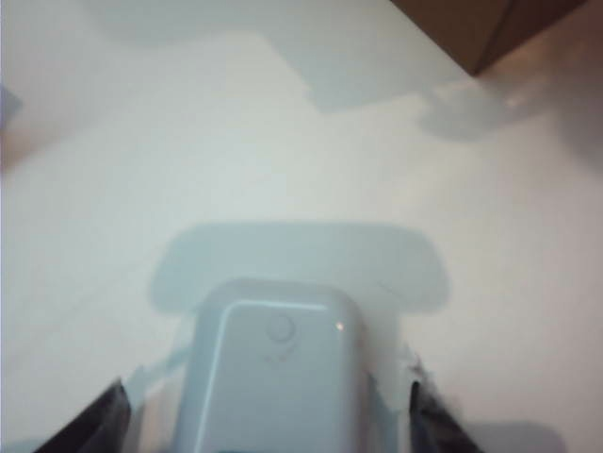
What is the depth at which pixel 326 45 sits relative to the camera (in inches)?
6.15

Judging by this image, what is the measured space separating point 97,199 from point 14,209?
2.4 centimetres

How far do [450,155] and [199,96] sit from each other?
3.41 inches

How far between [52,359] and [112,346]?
0.015 meters

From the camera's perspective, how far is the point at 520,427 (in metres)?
0.112

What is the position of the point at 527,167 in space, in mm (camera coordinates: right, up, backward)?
(72, 20, -142)

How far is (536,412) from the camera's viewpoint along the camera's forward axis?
0.114m

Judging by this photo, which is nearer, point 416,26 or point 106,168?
point 106,168

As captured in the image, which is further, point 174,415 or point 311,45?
point 311,45

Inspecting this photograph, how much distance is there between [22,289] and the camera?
0.389 ft

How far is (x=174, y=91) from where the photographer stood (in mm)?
146

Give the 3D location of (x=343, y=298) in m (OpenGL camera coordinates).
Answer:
(0.008, -0.018, -0.107)

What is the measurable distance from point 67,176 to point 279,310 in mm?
83

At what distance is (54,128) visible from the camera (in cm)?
13.8

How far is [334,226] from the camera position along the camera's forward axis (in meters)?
0.130

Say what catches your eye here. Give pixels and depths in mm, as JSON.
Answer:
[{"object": "table", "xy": [283, 142], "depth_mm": 140}, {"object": "white earphone case", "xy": [272, 378], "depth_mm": 96}]

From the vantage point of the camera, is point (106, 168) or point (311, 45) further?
point (311, 45)

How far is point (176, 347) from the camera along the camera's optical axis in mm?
115
